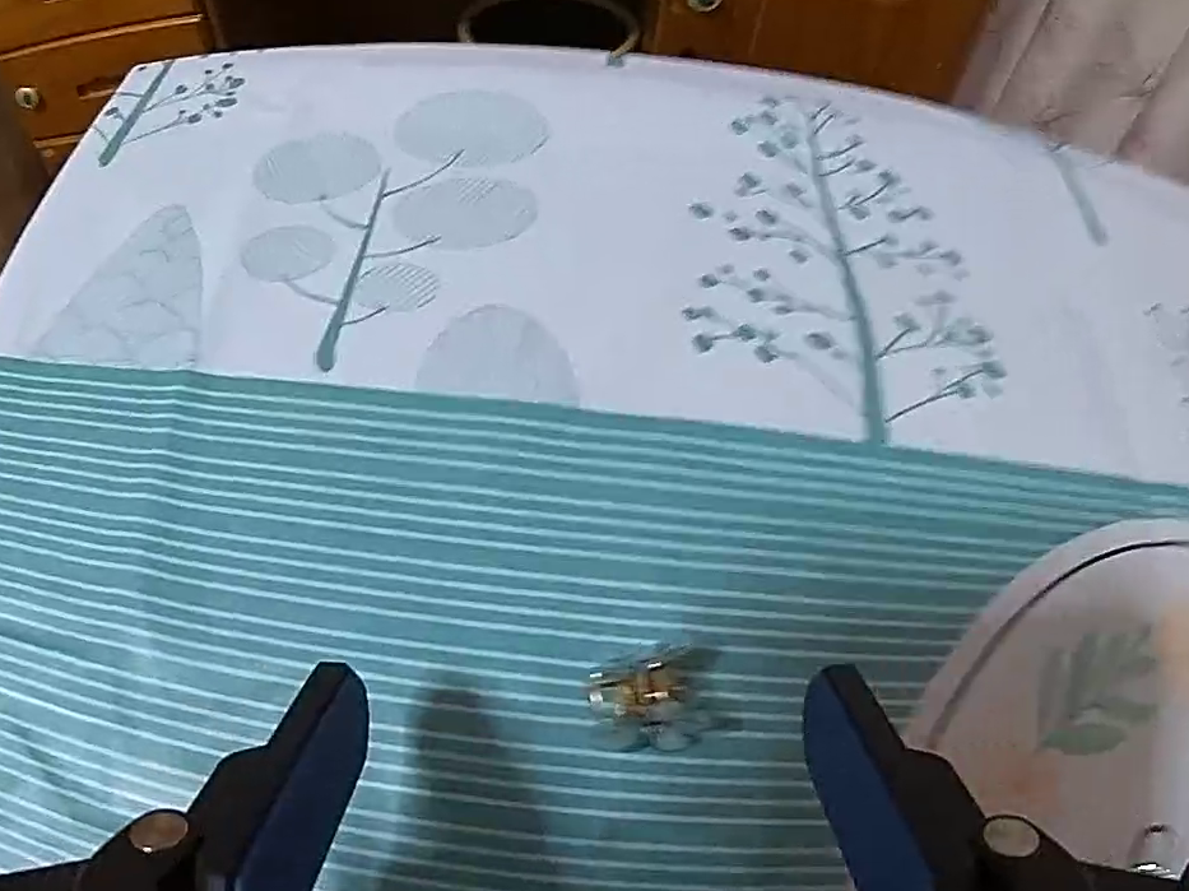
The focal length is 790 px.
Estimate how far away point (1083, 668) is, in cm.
14.7
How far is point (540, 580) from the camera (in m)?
0.152
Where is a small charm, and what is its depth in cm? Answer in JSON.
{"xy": [646, 697], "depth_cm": 14.2}
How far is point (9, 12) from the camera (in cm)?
61.5
